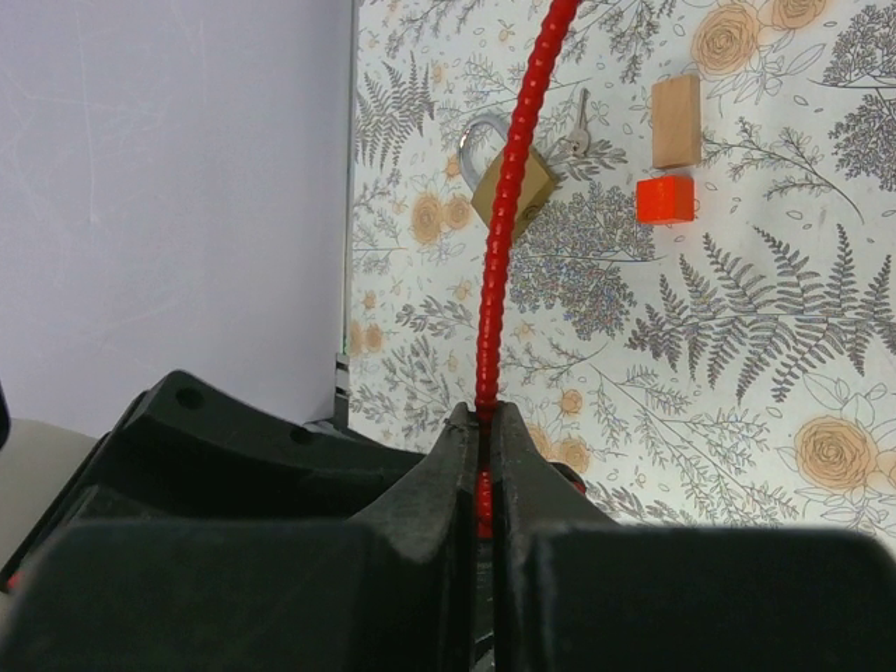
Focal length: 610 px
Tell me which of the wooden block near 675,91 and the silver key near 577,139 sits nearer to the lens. The wooden block.
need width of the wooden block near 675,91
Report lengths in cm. 2.7 centimetres.
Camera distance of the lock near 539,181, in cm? 42.7 centimetres.
